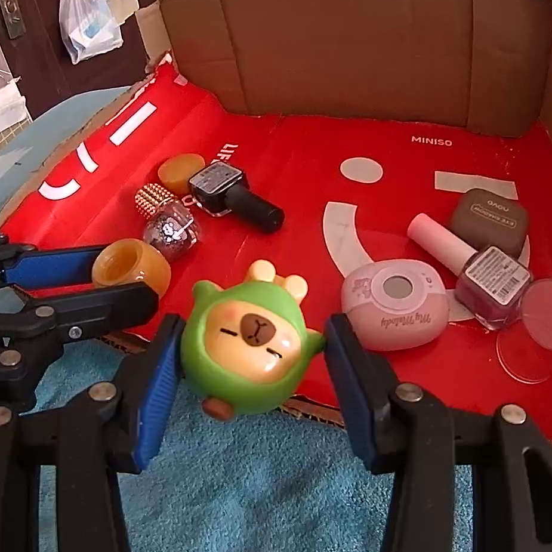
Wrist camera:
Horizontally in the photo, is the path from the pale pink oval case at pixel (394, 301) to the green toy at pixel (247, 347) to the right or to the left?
Left.
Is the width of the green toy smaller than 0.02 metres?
Nope.
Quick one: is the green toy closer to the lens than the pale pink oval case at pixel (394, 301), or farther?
Closer.
